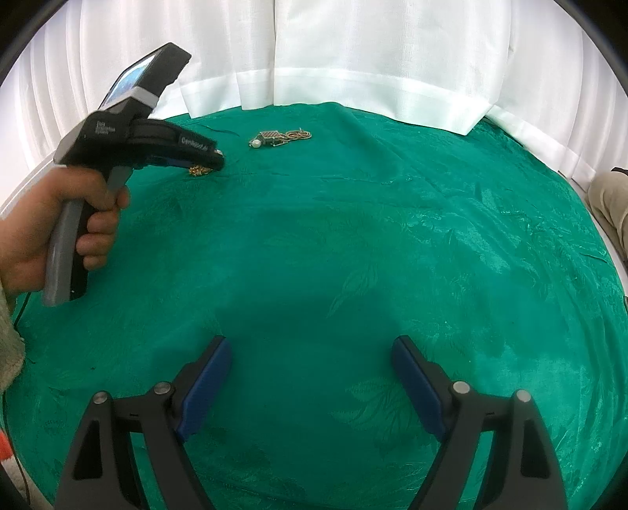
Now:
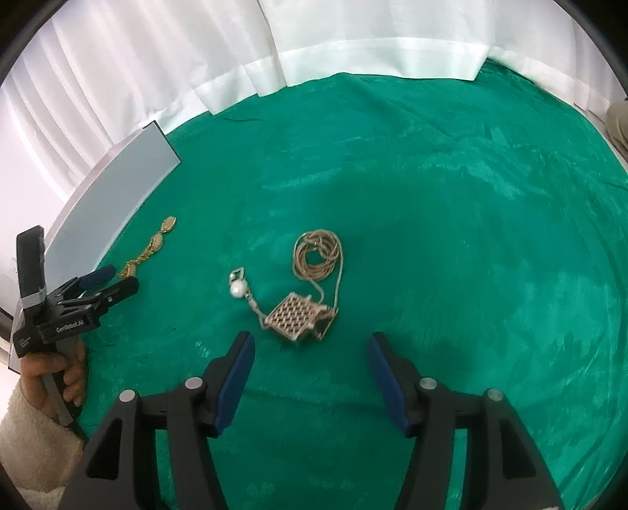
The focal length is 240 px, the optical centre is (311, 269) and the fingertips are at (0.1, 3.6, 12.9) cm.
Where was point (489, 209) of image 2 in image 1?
[475, 283]
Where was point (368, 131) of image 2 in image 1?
[350, 170]
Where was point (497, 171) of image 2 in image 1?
[486, 239]
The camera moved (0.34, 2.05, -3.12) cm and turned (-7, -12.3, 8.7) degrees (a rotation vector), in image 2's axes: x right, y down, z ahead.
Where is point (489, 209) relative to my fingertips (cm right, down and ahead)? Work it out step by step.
Same point in image 1: (475, 283)
Lens distortion: too large to triangulate
Depth ≈ 13.7 cm
Right of the camera ≈ 13.1 cm
Down from the camera ≈ -4.5 cm
From the fingertips = (right, down, depth) − fingertips = (13.1, -4.5, 13.7) − (0.1, 3.6, 12.9) = (13.0, -8.1, 0.8) cm
Between the fingers? no
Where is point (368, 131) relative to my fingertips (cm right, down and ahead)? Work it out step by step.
Same point in image 1: (350, 170)
Lens distortion: too large to triangulate
Depth ≈ 22.4 cm
Right of the camera ≈ 6.1 cm
Down from the camera ≈ -15.1 cm
From the fingertips = (right, down, depth) − fingertips = (6.1, -15.1, 22.4) − (0.1, 3.6, 12.9) = (6.0, -18.7, 9.5) cm
Between the fingers? no
